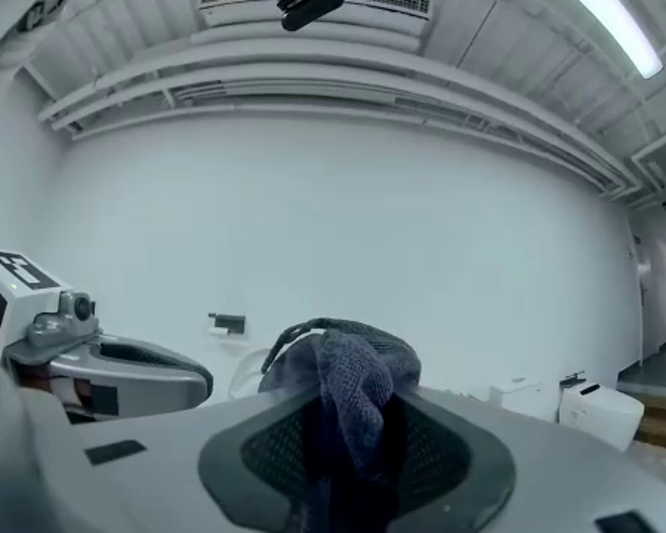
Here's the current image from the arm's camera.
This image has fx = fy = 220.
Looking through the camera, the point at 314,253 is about 124.7 cm away.
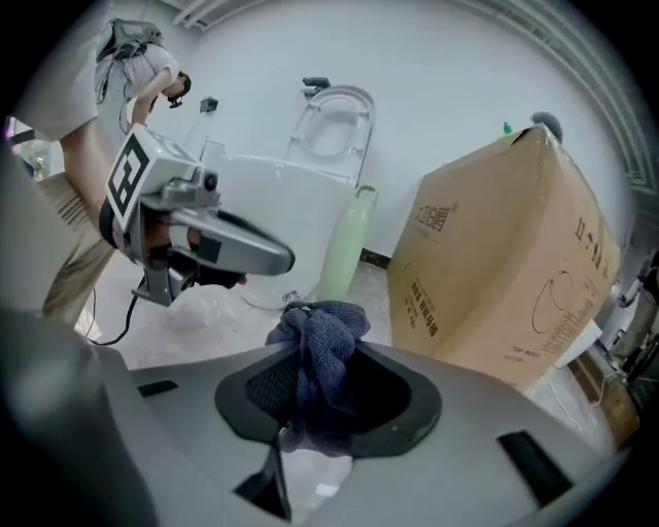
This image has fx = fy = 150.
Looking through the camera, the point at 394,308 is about 61.5 cm away.
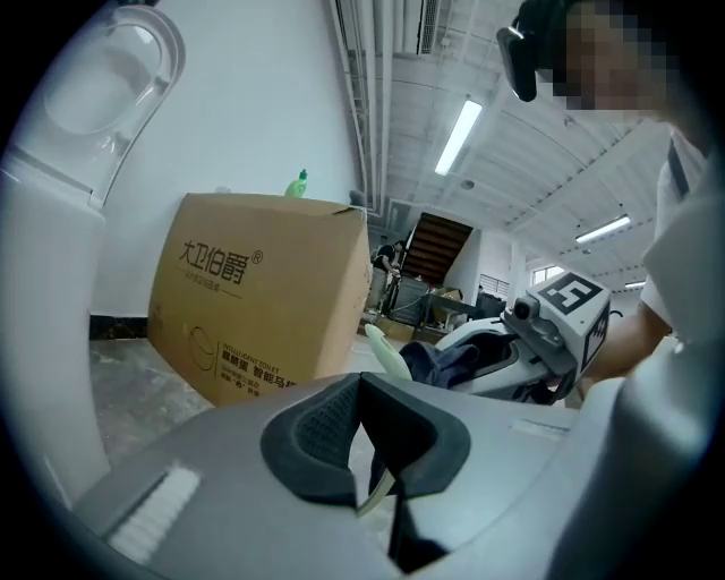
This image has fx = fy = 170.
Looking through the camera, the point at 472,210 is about 300.1 cm away.
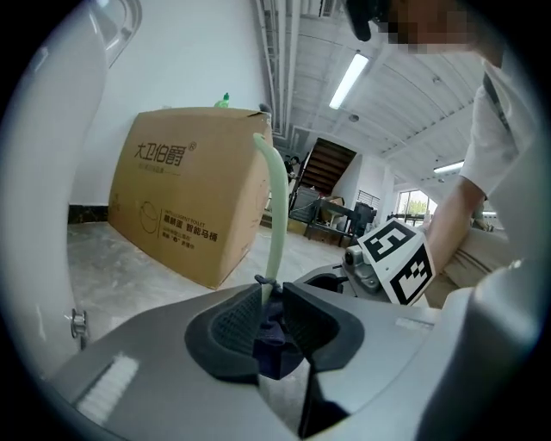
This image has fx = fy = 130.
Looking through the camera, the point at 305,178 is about 470.8 cm away.
